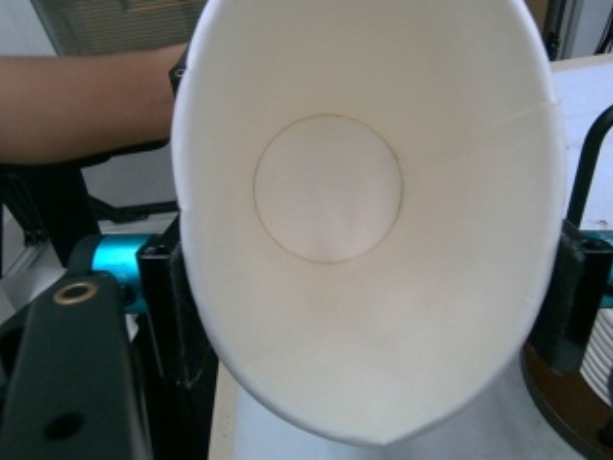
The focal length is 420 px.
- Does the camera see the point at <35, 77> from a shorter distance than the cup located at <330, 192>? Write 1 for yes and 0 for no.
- 0
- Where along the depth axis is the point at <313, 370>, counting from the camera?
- Roughly 91 mm
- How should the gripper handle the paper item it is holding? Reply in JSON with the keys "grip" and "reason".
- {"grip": "light and even from both sides", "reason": "thin paper walls can buckle if squeezed hard"}
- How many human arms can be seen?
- One arm is visible.
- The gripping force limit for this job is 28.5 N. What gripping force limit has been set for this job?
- The gripping force limit is 28.5 N.
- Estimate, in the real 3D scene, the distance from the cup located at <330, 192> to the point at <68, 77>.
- Roughly 270 mm
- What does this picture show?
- A close view into an empty white paper cup held between the dark jaws of a gripper, with a person's arm behind it on the left.
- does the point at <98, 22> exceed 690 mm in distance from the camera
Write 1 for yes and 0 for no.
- 1
